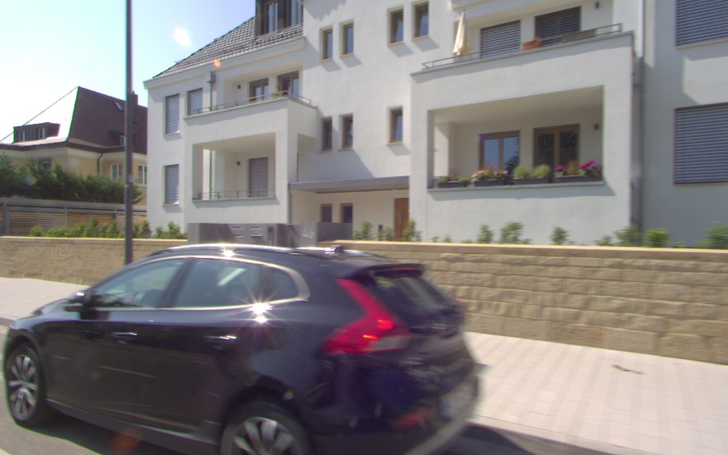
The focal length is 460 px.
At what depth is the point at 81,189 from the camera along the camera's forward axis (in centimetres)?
2125

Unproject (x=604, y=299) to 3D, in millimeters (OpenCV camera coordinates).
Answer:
(3097, 893, 5947)

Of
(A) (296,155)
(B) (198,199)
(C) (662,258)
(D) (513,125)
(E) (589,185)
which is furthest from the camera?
(B) (198,199)

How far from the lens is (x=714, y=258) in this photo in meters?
5.38

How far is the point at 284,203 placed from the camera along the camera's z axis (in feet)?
47.8

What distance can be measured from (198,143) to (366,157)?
6.67 m

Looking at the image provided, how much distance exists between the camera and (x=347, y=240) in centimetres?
847

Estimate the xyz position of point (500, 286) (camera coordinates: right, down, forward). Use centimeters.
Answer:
(197, 82, 662)

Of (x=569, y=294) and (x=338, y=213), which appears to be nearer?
(x=569, y=294)

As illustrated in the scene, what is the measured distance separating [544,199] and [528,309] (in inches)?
190

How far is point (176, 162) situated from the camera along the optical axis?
19796mm

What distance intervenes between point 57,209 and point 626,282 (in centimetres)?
2253

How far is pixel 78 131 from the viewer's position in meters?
31.7

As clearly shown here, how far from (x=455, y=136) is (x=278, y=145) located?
18.2ft

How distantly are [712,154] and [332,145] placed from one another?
10188 millimetres

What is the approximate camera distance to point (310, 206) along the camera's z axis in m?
15.5

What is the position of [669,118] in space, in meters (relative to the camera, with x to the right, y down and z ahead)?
(6.97, -2.38, 10.58)

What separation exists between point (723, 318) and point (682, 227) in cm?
605

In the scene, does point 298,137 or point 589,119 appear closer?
point 589,119

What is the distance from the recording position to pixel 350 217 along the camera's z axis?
17.9 m

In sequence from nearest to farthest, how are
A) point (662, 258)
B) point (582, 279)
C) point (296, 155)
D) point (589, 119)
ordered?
point (662, 258) → point (582, 279) → point (589, 119) → point (296, 155)

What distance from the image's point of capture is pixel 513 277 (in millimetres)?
6534

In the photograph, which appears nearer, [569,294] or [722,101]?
[569,294]
